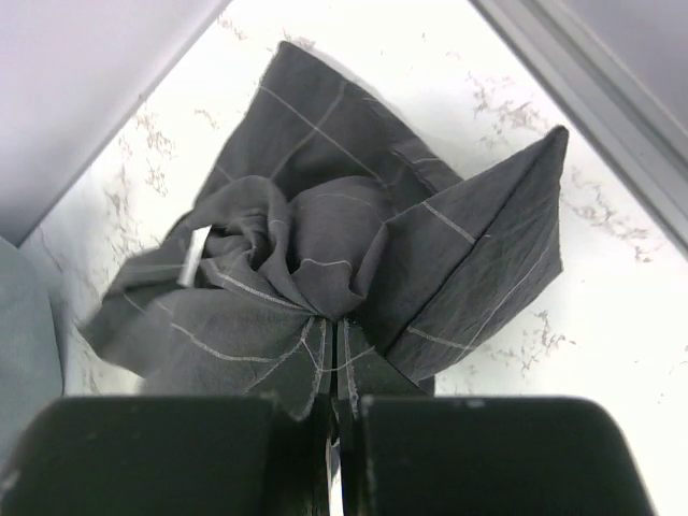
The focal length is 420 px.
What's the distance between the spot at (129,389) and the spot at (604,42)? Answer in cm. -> 56.8cm.
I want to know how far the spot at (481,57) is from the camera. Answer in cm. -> 32.7cm.
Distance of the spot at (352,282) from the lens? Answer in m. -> 0.149m.
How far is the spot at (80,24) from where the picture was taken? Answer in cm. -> 44.6cm.
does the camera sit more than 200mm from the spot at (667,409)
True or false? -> True.
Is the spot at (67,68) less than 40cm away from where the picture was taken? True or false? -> False.
